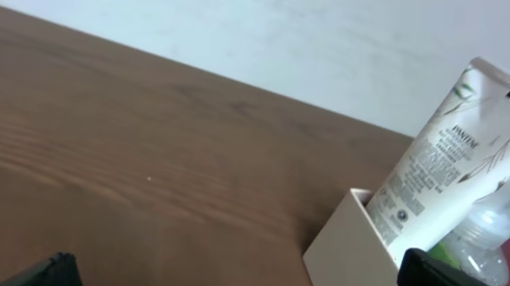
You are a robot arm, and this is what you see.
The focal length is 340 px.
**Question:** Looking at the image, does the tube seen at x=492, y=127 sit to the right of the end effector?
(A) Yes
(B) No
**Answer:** A

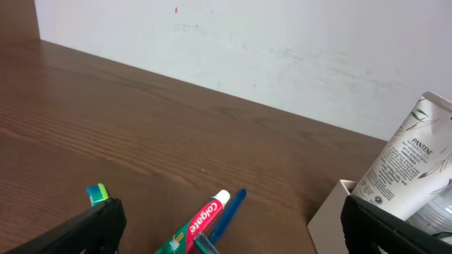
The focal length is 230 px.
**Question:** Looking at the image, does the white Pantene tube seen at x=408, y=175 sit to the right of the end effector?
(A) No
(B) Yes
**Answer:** B

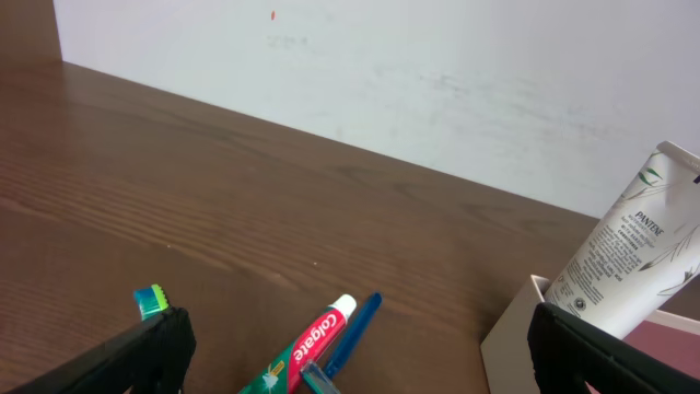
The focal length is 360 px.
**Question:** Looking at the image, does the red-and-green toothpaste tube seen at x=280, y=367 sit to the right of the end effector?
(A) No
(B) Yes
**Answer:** A

